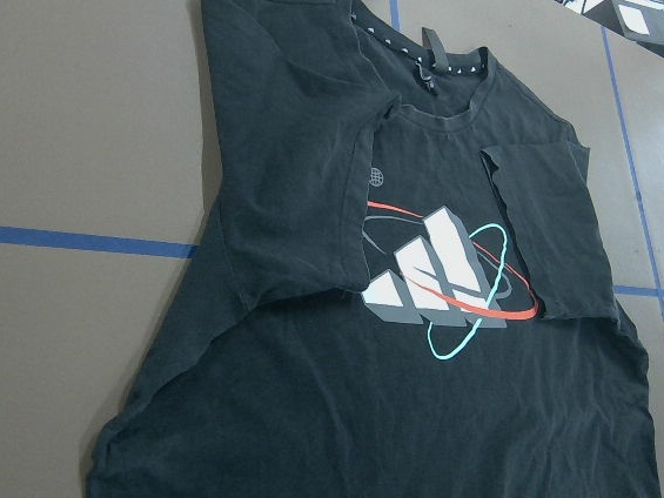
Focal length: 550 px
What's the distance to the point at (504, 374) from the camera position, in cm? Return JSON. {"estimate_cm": 49.8}
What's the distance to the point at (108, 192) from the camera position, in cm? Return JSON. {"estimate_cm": 35.7}
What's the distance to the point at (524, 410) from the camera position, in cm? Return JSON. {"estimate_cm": 49.8}
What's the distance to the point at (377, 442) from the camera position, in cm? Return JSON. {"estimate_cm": 40.8}
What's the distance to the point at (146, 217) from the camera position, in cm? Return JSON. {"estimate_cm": 36.6}
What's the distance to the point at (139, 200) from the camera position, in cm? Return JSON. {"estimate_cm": 36.6}
